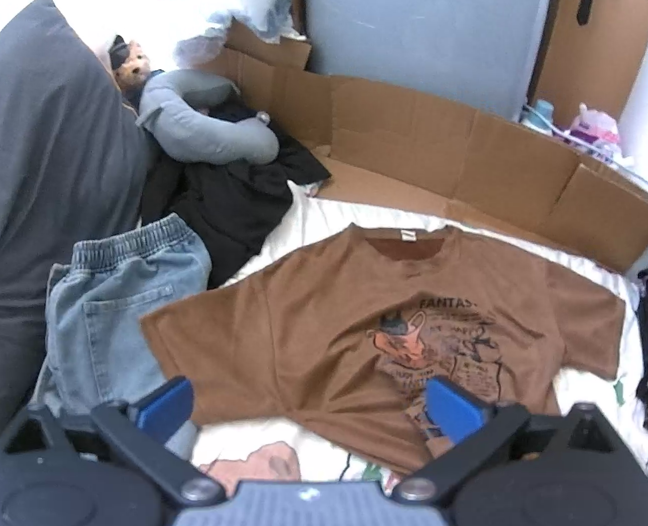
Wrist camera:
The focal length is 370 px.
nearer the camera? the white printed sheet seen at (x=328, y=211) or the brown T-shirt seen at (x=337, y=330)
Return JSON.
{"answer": "brown T-shirt"}
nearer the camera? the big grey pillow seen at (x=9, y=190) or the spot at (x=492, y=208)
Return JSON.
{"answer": "big grey pillow seen at (x=9, y=190)"}
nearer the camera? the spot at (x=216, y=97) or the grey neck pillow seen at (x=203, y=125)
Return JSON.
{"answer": "grey neck pillow seen at (x=203, y=125)"}
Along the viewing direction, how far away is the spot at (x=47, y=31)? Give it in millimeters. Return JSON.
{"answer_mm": 373}
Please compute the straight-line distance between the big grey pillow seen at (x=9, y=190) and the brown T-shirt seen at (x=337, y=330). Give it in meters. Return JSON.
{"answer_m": 0.530}
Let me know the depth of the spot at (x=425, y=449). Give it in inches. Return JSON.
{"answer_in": 16.2}
